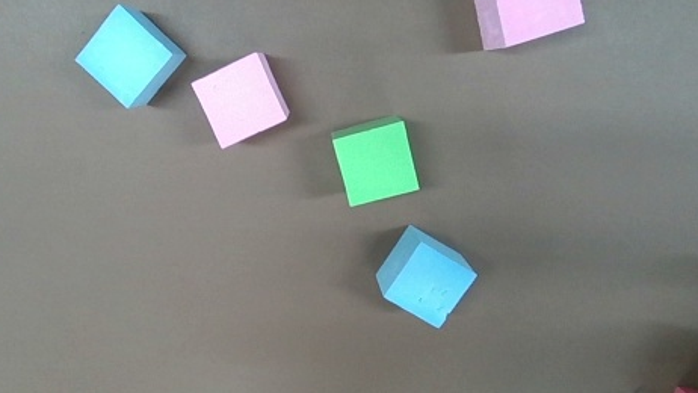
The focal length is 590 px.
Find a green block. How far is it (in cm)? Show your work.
Position in the image: (375, 157)
Edges: (366, 122), (385, 197)
Span in the image = sqrt((385 - 366)^2 + (197 - 122)^2) = 77 px
True span: about 6.6 cm
Distance from the camera = focal length * true span / span in the image = 590 * 6.6 / 77 = 50.6 cm
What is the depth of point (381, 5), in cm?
51.8
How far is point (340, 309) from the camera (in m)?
0.594
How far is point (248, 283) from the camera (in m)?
0.593
